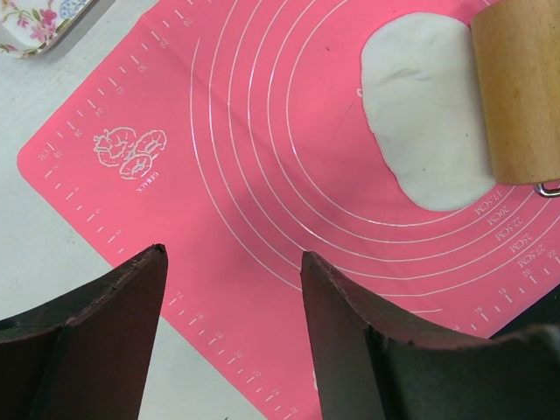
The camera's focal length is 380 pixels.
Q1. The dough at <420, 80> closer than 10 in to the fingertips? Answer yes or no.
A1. yes

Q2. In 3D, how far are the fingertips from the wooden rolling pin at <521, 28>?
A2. It's 18.4 cm.

